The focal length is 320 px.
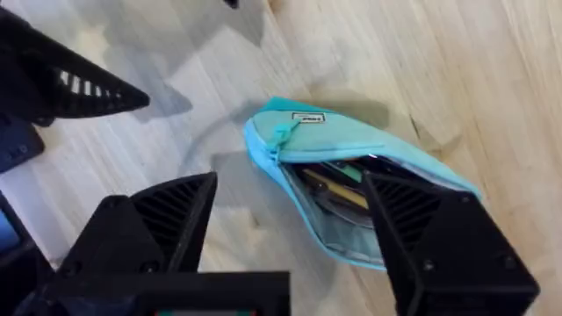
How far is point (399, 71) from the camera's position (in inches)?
13.93

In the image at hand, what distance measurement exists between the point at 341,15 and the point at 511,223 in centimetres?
31.8

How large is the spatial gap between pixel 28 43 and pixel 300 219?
0.291 meters

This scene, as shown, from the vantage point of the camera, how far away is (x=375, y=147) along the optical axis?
0.869 ft

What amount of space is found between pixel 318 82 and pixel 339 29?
2.35 inches

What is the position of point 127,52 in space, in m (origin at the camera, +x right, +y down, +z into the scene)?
(-0.167, -0.108, 0.341)

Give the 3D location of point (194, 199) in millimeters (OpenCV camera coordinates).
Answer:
(-44, 23, 157)

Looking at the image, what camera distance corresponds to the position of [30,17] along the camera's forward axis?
0.333 metres

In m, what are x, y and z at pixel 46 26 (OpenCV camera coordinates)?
(-0.249, -0.132, 0.335)

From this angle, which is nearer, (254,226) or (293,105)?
(293,105)

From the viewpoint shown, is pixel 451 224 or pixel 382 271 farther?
pixel 382 271

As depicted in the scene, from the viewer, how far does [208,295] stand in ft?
0.311

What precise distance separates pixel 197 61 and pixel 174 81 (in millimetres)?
33

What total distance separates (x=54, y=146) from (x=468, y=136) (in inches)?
18.31

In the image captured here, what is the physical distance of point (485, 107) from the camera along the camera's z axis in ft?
1.192

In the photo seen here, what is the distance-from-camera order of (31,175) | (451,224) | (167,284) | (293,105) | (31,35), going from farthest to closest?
(31,175) → (293,105) → (31,35) → (451,224) → (167,284)

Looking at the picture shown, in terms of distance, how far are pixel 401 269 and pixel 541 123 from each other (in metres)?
0.363

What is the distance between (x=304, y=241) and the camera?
381mm

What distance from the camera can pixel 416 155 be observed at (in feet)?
0.914

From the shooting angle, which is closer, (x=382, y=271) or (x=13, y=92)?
(x=13, y=92)

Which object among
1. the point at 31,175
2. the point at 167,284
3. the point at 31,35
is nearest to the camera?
the point at 167,284

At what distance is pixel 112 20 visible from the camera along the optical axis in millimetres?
336

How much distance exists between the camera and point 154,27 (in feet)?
1.110
